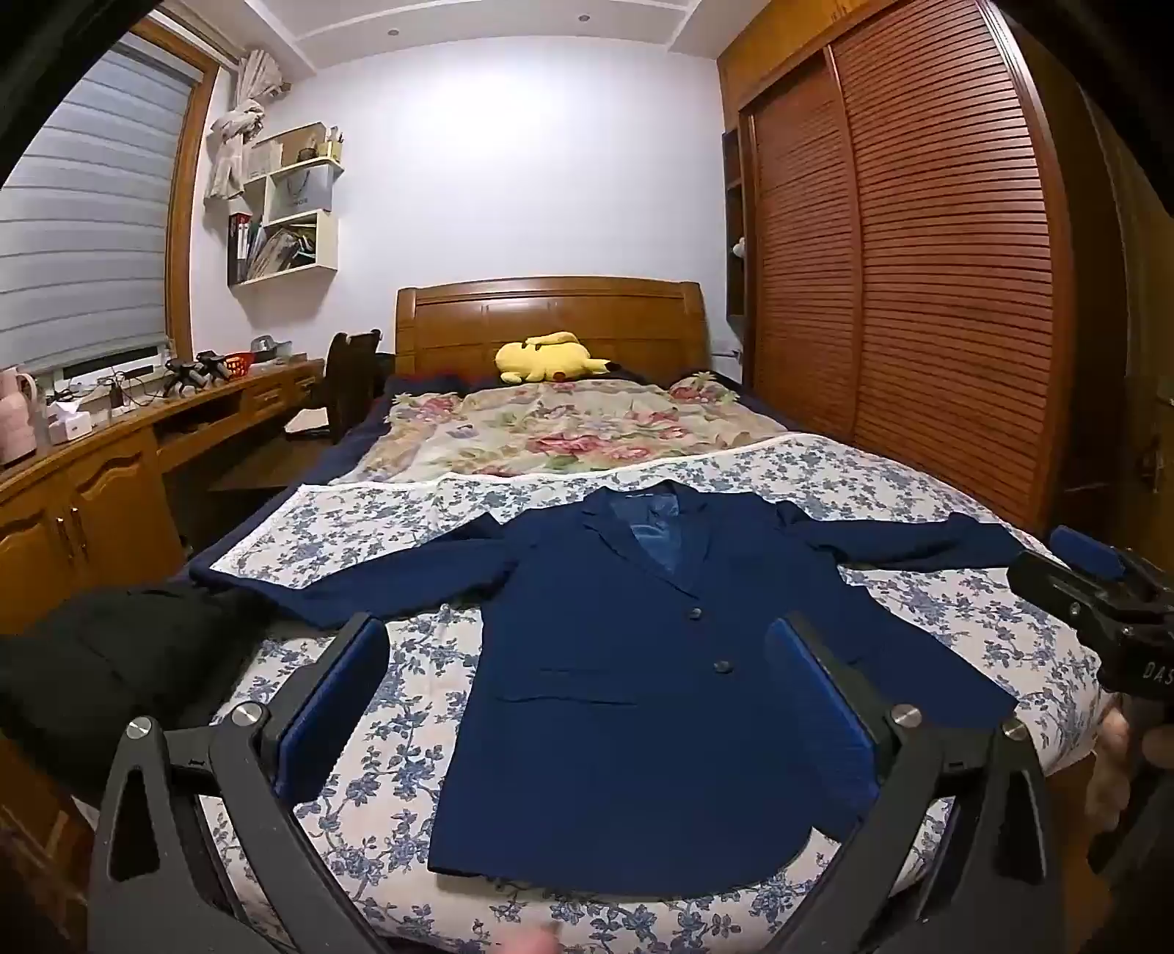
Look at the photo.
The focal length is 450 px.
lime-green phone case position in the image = no lime-green phone case visible
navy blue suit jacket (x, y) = x=617, y=660
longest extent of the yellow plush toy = 0.407 meters
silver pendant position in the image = not visible
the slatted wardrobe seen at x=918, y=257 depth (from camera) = 0.787 meters
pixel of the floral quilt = x=558, y=425
